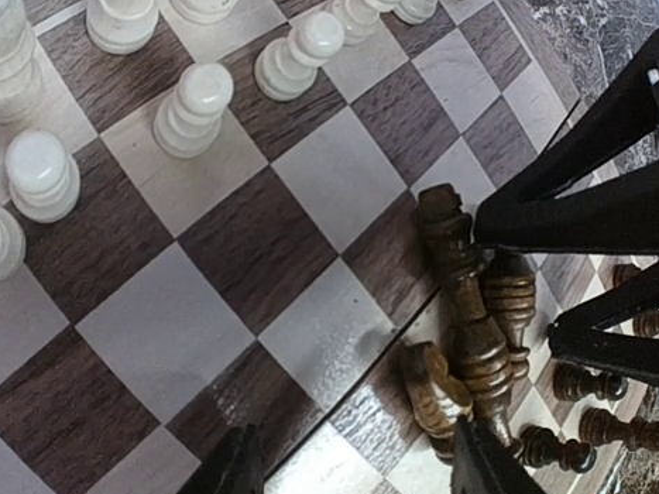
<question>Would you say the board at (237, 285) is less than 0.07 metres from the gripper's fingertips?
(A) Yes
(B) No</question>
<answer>A</answer>
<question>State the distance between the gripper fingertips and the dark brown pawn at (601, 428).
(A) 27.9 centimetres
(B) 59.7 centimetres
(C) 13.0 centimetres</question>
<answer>C</answer>
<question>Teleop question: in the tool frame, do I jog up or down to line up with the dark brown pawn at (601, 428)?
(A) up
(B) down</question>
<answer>B</answer>
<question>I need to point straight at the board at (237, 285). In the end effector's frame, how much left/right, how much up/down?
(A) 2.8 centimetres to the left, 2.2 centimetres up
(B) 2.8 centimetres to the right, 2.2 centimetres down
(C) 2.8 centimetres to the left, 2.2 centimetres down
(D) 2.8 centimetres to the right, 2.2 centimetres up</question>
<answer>A</answer>
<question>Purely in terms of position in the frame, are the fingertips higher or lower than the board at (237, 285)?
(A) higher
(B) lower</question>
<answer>B</answer>
